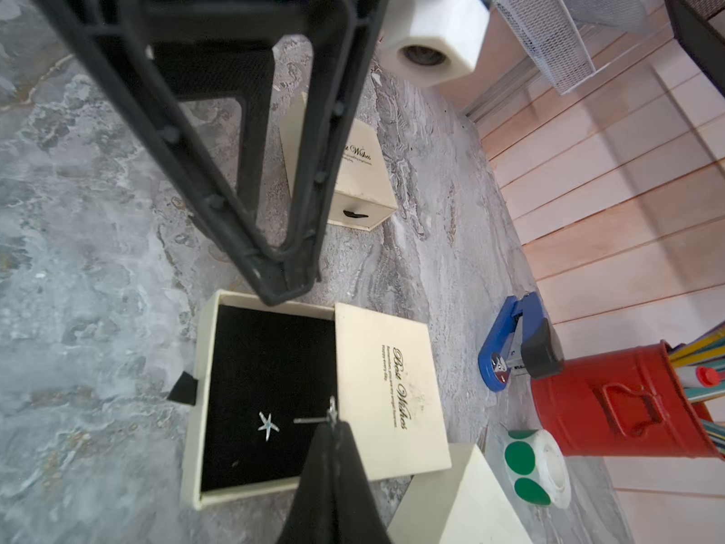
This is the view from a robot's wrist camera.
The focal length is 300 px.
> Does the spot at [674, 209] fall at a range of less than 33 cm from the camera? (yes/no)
No.
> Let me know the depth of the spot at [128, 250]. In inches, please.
Approx. 5.4 in.
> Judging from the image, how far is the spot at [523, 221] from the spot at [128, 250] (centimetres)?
Approx. 60.3 cm.
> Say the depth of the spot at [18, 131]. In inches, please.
Approx. 4.8 in.
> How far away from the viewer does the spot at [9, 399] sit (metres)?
Approx. 0.095 m.
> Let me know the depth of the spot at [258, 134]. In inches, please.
Approx. 4.3 in.
